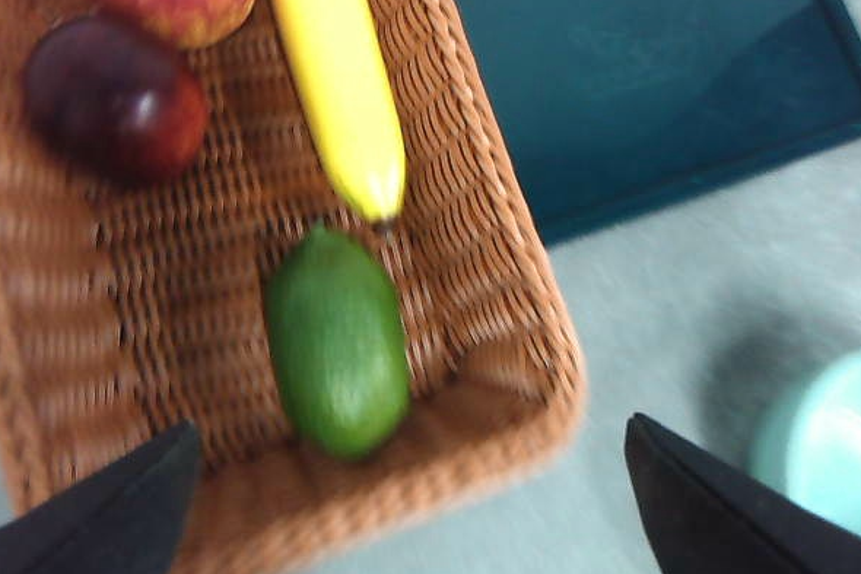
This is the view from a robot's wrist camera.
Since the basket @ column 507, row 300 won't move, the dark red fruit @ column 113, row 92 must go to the right in the image to meet it.
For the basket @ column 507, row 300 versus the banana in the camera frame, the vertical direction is down.
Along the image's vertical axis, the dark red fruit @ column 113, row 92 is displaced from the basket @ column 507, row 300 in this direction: up.
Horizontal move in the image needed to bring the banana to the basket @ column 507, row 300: right.
